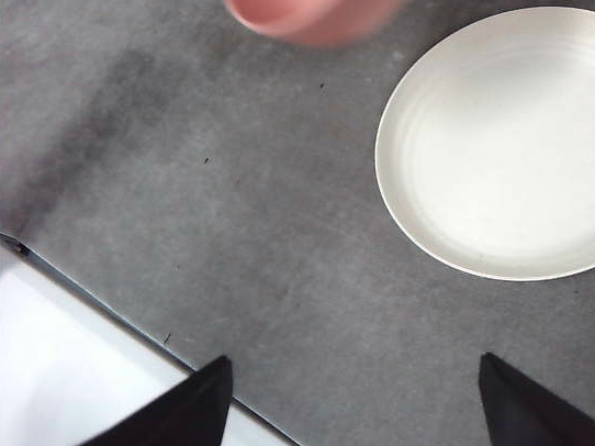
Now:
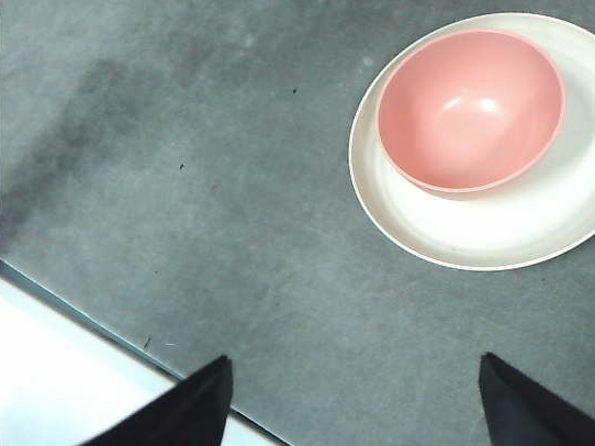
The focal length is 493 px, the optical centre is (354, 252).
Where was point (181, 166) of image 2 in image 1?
[206, 160]
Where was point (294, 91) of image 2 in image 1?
[321, 86]
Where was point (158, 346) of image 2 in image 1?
[178, 342]
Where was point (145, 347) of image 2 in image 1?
[165, 342]
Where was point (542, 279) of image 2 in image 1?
[575, 292]
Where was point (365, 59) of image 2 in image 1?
[395, 53]
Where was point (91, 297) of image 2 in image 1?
[115, 289]
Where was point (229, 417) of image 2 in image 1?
[246, 418]
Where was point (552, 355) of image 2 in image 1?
[583, 372]
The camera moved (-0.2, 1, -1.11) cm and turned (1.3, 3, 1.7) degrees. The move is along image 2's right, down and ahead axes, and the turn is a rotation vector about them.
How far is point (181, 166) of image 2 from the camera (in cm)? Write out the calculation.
Match in image 1: (206, 160)
Lens distortion: small
Without the rotation = (206, 160) rotated by (-1.3, -3, -1.7) degrees = (175, 175)
Parallax in y = 175 - 166 = 9 px, too small to triangulate
Estimated depth ≈ 46.6 cm
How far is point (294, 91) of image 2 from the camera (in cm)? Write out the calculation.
Match in image 1: (321, 86)
Lens distortion: small
Without the rotation = (321, 86) rotated by (-1.3, -3, -1.7) degrees = (291, 99)
Parallax in y = 99 - 91 = 8 px, too small to triangulate
Estimated depth ≈ 45.5 cm
